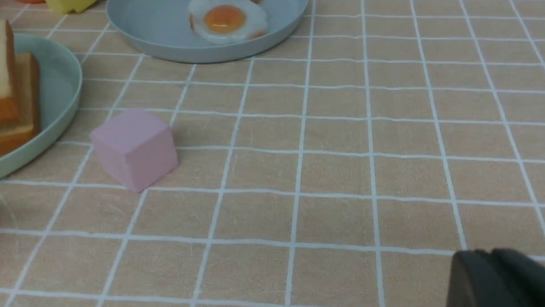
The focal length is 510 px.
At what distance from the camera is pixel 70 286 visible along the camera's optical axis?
0.893ft

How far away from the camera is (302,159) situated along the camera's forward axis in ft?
1.113

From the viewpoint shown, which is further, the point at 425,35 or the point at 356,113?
the point at 425,35

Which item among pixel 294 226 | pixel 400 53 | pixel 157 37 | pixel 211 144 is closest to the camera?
pixel 294 226

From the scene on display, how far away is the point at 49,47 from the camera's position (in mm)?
425

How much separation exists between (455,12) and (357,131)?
20.8 centimetres

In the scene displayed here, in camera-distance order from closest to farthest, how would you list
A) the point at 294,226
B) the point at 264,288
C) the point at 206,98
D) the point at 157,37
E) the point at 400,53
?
the point at 264,288 → the point at 294,226 → the point at 206,98 → the point at 400,53 → the point at 157,37

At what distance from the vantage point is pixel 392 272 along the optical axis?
27.0 cm

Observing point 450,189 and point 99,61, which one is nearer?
point 450,189

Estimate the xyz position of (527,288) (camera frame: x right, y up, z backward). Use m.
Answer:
(0.042, -0.022, -0.082)

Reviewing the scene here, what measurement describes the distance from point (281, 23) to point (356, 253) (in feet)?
0.865

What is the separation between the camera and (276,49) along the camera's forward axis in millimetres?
447

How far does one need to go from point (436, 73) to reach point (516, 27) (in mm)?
113

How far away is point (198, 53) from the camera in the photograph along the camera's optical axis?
1.385 feet

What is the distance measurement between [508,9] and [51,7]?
444 mm

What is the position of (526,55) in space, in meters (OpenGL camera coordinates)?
(0.213, 0.082, -0.422)

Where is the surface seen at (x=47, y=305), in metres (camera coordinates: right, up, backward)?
(-0.116, -0.078, -0.264)

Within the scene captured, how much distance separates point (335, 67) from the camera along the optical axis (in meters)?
0.422

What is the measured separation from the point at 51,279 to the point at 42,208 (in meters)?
0.057

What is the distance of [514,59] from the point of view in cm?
42.0

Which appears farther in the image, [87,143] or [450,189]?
[87,143]

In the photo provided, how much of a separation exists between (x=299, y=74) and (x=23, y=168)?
0.214 meters

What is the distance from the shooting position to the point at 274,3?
0.501 m
